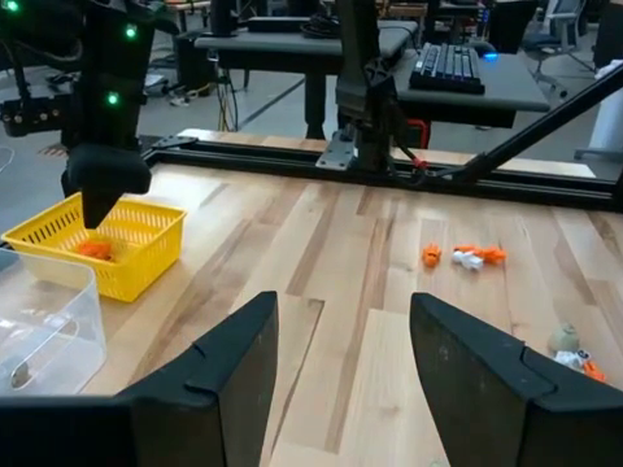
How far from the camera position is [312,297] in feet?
1.40

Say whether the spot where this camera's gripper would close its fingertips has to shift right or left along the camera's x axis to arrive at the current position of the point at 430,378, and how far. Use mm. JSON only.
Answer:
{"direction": "right", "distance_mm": 17}

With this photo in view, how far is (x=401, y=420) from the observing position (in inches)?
12.11

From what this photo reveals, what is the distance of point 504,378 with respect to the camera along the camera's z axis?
65mm

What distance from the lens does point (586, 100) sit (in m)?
0.52

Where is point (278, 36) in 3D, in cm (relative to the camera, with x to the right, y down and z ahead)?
(-8.0, -47.7, 102.0)

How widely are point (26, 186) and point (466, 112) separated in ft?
9.14

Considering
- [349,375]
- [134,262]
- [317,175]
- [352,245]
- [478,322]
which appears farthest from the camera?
[317,175]

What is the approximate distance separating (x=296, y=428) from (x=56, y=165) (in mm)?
3250

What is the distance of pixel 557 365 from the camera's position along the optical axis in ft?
0.23

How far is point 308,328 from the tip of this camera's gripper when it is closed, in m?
0.29

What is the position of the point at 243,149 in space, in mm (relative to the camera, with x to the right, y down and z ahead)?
(-119, -147, 738)

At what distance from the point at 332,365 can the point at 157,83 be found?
462.9cm

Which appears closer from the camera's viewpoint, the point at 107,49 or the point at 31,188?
the point at 107,49

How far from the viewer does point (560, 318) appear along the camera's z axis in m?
0.40

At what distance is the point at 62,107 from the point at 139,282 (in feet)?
0.56

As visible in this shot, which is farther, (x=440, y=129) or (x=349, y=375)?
(x=440, y=129)

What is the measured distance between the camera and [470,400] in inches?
2.96

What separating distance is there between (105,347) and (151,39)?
0.879 ft

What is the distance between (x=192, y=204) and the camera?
0.59 meters

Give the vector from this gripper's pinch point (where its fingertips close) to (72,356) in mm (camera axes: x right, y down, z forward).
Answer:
(-187, 71, 198)

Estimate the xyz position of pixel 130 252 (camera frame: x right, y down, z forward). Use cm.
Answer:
(-21.1, 2.2, 48.6)

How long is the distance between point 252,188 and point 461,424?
0.58 meters

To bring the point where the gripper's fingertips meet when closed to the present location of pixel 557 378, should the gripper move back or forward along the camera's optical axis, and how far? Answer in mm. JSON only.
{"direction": "back", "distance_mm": 46}

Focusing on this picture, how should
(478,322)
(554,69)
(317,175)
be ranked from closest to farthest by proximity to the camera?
(478,322)
(317,175)
(554,69)

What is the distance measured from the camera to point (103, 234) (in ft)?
1.67

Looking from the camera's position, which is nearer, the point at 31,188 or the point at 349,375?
the point at 349,375
